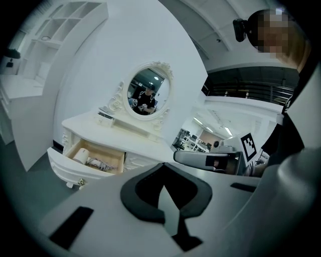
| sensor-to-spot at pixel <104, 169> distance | 343 mm |
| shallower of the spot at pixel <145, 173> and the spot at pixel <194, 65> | the spot at pixel <145, 173> |
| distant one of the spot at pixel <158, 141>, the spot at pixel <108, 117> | the spot at pixel <158, 141> |
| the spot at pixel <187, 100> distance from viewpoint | 991 mm |
